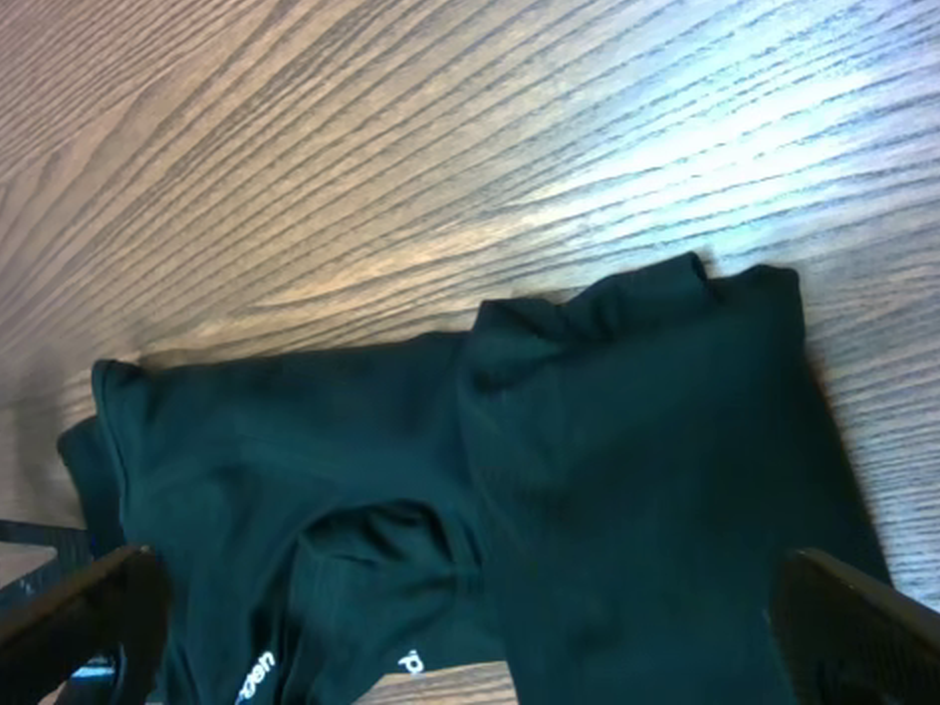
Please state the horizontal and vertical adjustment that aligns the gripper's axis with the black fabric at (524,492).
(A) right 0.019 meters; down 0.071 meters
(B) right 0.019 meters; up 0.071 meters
A
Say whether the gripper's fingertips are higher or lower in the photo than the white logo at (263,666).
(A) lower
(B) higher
B
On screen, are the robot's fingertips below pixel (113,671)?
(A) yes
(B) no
B
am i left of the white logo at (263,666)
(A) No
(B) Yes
A
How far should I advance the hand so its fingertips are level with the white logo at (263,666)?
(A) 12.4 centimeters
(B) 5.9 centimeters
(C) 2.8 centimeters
A
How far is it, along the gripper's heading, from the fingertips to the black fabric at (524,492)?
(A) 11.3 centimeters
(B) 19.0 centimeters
A
